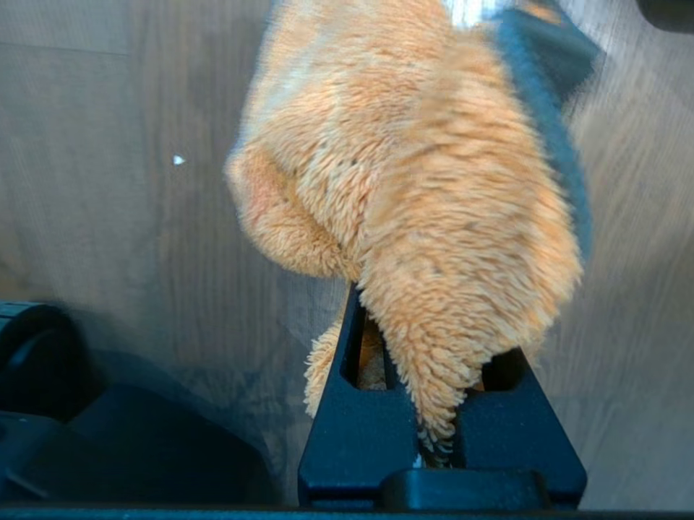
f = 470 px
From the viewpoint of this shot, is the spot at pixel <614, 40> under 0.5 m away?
yes

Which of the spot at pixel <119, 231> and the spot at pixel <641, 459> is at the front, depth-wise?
Pretty sure it's the spot at pixel <119, 231>.

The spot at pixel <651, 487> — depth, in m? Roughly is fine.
About 0.55 m from the camera.

